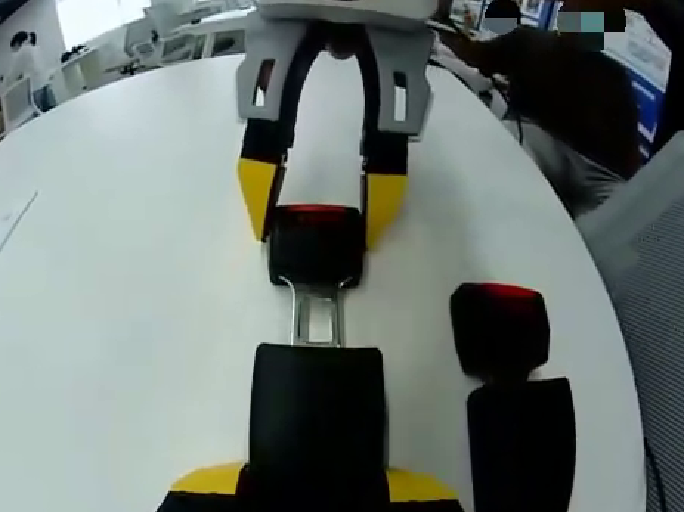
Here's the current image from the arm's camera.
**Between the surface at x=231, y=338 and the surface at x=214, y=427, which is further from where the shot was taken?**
the surface at x=231, y=338

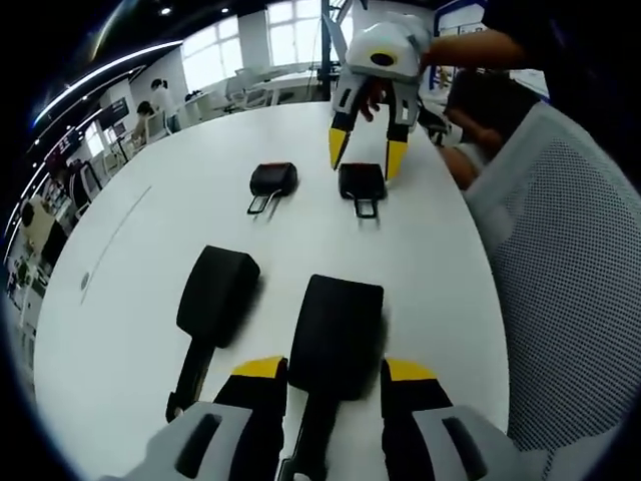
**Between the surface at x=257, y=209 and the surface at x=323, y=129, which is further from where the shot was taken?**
the surface at x=323, y=129

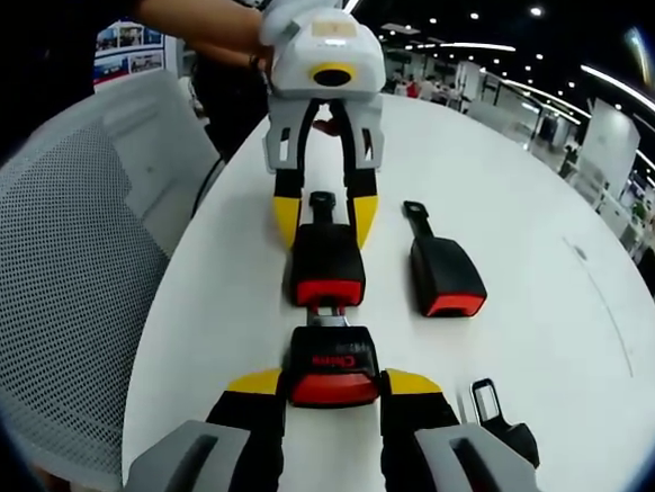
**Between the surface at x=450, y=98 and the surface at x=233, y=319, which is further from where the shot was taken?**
the surface at x=450, y=98

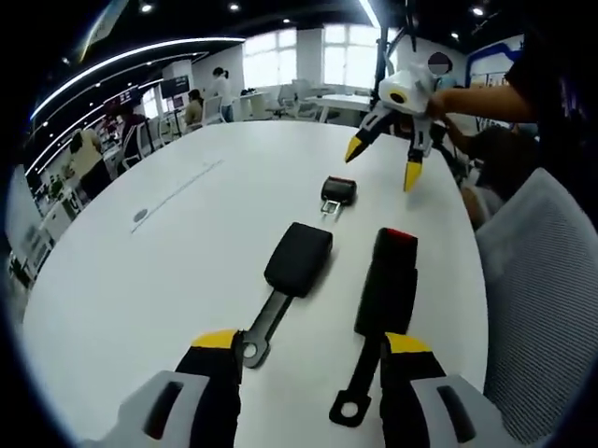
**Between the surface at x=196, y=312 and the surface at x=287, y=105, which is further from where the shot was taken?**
the surface at x=287, y=105

